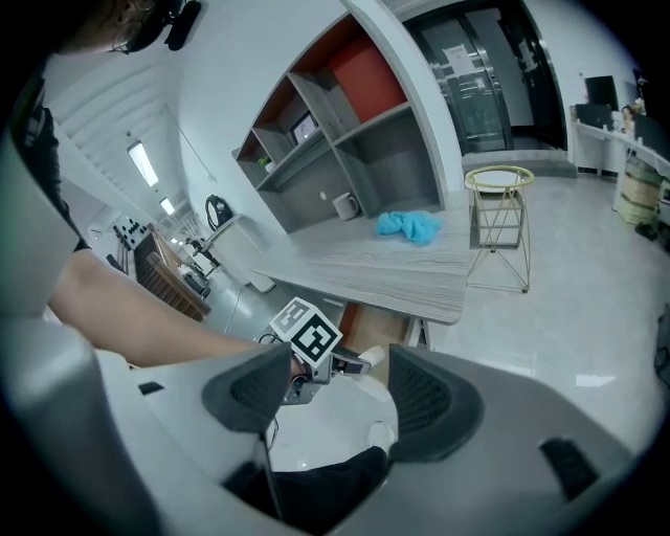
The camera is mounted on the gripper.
Question: For the spot at 461,350 and the spot at 263,144, how much farther from the camera is the first?
A: 12.0 cm B: 21.1 cm
Answer: A

Question: For the spot at 200,198 and the spot at 373,290, how much farther from the camera is the first?
A: 311.6 cm B: 201.2 cm C: 129.9 cm
Answer: B

Question: For the spot at 338,391 and the spot at 355,295, how much farther from the camera is the first?
A: 33.1 cm B: 75.1 cm C: 113.1 cm D: 49.8 cm
Answer: D

Question: For the spot at 345,141 and the crumpled teal cloth @ 410,224, how much farther from the camera is the first?
A: 10.4 cm B: 4.9 cm C: 48.3 cm D: 22.4 cm
Answer: A

Question: Distance of the spot at 263,144 relative to the crumpled teal cloth @ 410,224?
A: 67.5 cm B: 34.9 cm
Answer: A

